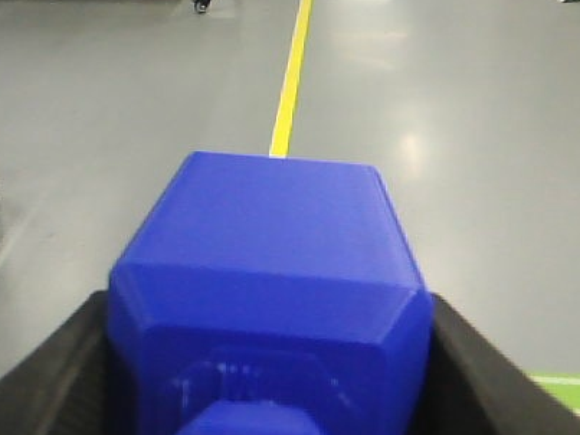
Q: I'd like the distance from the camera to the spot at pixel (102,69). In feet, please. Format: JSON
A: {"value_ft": 9.4}
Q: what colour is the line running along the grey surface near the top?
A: the line is yellow.
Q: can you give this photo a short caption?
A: blue object close up over a grey surface
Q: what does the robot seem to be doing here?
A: it seems to be holding or closing in on an object right in front of the camera.
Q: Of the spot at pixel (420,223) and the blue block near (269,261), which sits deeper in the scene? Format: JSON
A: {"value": "spot at pixel (420,223)"}
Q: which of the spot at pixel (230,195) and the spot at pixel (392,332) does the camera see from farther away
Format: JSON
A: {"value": "spot at pixel (230,195)"}
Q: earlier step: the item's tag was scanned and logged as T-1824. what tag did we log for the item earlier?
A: the tag logged earlier was T-1824.
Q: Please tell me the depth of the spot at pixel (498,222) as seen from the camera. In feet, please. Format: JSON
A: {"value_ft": 6.3}
